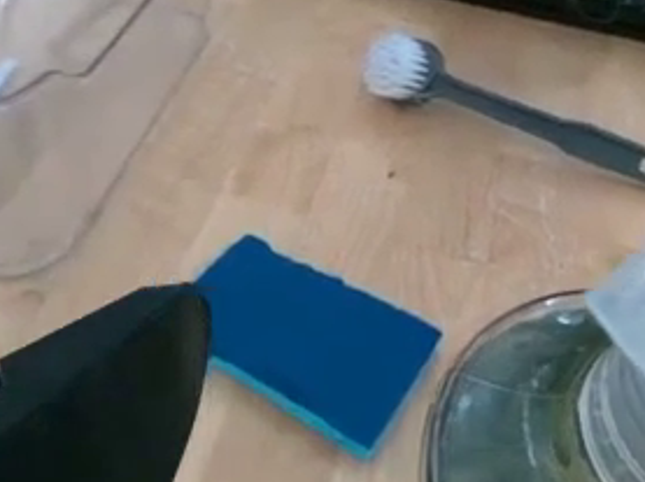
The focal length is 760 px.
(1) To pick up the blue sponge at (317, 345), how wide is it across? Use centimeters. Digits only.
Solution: 6.0
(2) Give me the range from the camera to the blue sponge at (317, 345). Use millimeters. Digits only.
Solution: 315
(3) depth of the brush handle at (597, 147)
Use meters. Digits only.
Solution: 0.428
